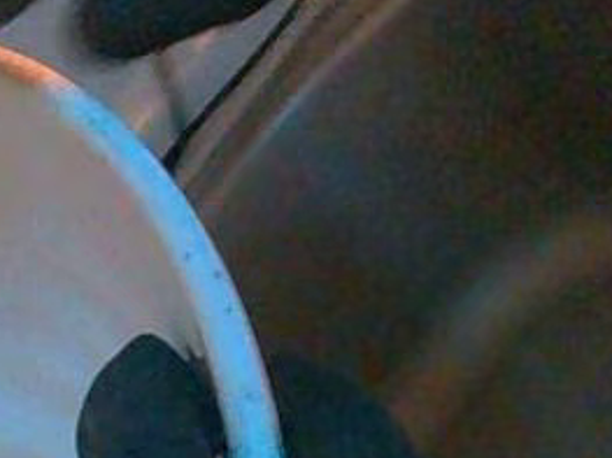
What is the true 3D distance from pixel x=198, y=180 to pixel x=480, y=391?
approx. 7.6 in
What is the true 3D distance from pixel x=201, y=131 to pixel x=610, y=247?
approx. 9.5 in
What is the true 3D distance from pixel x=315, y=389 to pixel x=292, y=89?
approx. 18.2 in
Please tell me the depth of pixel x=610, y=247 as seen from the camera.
approx. 20.6 in
